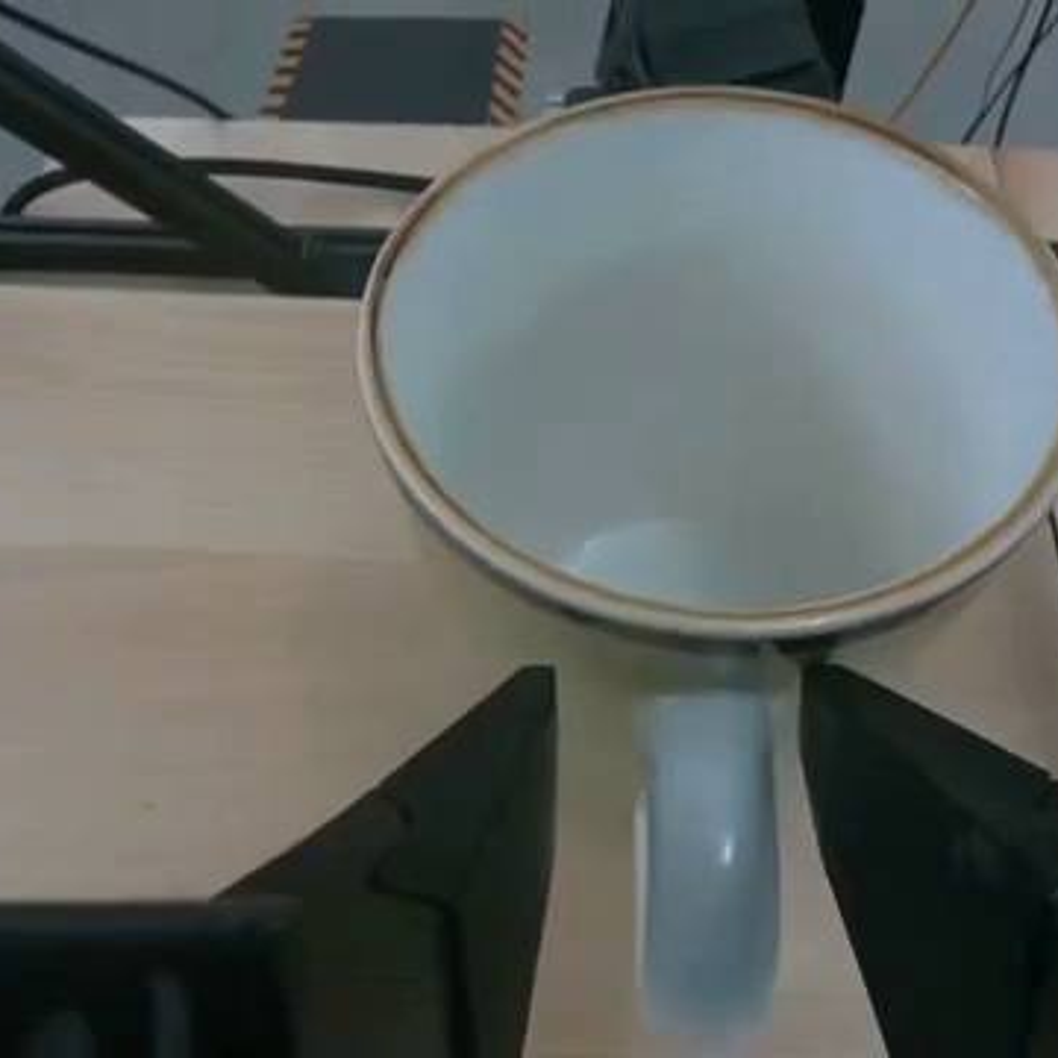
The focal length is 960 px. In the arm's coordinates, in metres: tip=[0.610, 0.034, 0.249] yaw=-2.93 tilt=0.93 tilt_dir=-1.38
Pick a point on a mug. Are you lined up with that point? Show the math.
Mug: pixel (724, 357)
Where the gripper would land, going straight down: (681, 695)
Gap right in the picture ≈ 0.013 m
Gap up in the picture ≈ 0.070 m
Picture right, in the arm's axes = (cos(yaw), sin(yaw)) = (cos(-2.93), sin(-2.93)) = (-0.978, -0.210)
Picture up, in the arm's axes = (-sin(yaw), cos(yaw)) = (0.210, -0.978)
Move = gap right × picture right + gap up × picture up = 0.013 × (-0.978, -0.210) + 0.070 × (0.210, -0.978) = (0.002, -0.071) m
Target = tip + move = (0.610, 0.034) + (0.002, -0.071) = (0.612, -0.037) m
Distance to move = √(0.002² + (-0.071)²) = 0.071 m
Lined up (within 0.02 m)? 0.071 ≥ 0.02, so no
